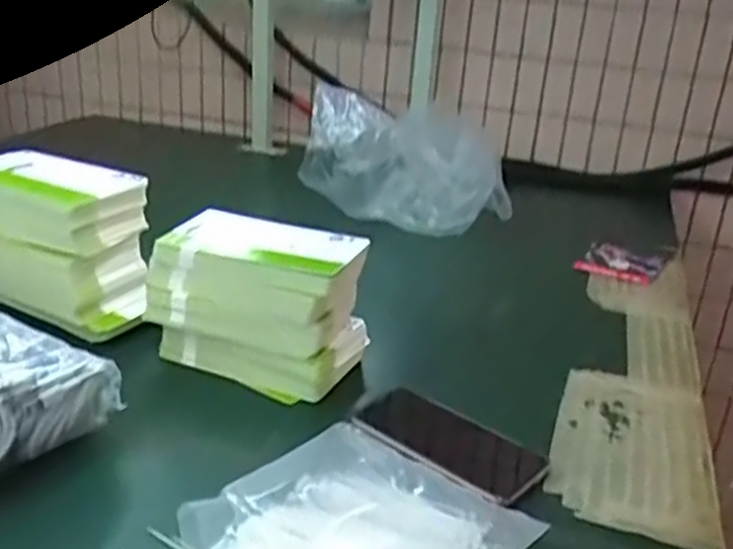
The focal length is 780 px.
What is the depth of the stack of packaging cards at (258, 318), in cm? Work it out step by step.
Edge pixels: (144, 319), (362, 319)
Real size ~ 20.7 cm
Size in the image = 362 - 144 = 218 px
Distance = focal length * real size / size in the image = 780 * 20.7 / 218 = 74.1 cm
